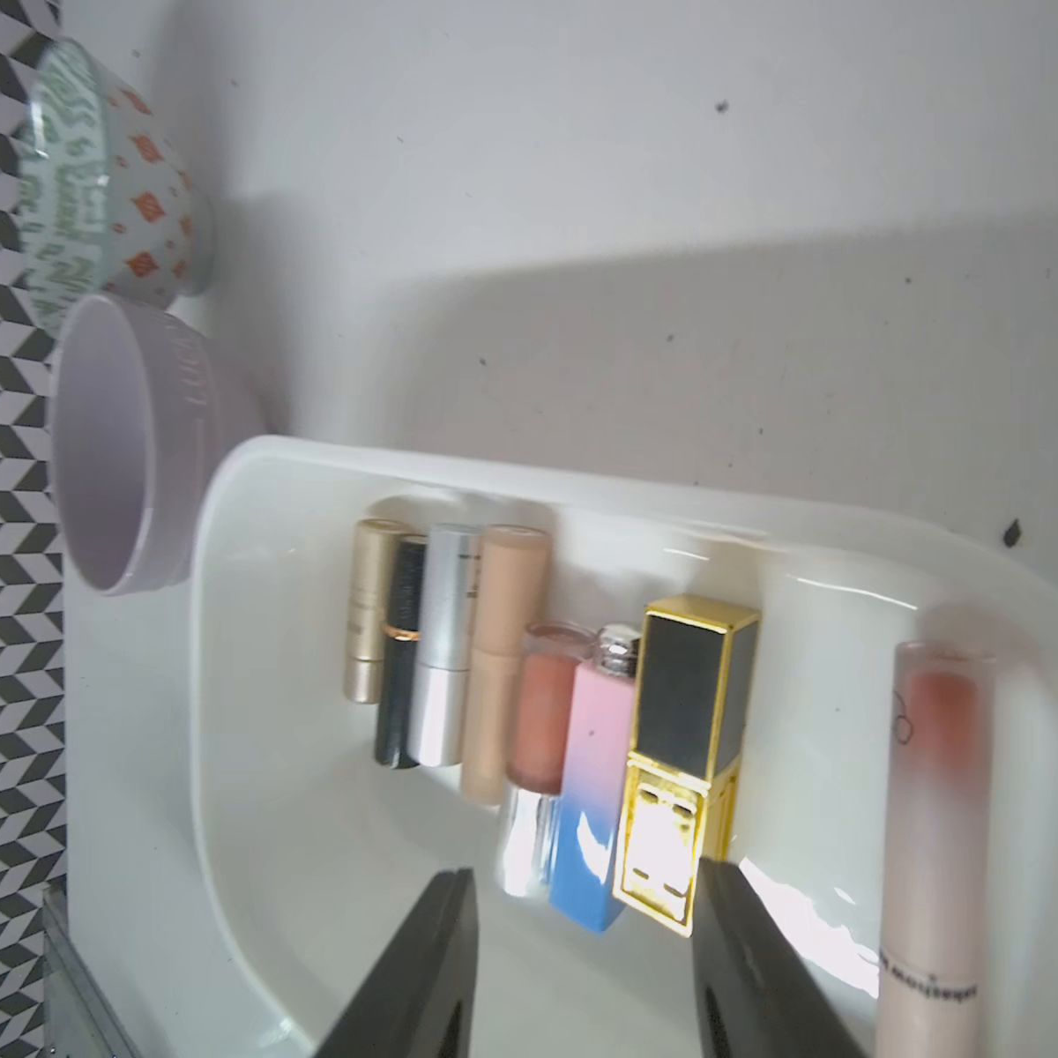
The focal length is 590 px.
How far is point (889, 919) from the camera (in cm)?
12.6
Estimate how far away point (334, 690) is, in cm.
22.6
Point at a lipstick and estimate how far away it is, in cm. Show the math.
Location: (452, 541)
Opposite edges: (432, 766), (456, 523)
Size in pixels = √((456 - 432)² + (766 - 523)²) = 244 px
Real size ≈ 7.5 cm
Distance = focal length × real size / size in pixels = 590 × 7.5 / 244 = 18.1 cm
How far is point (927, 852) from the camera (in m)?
0.121
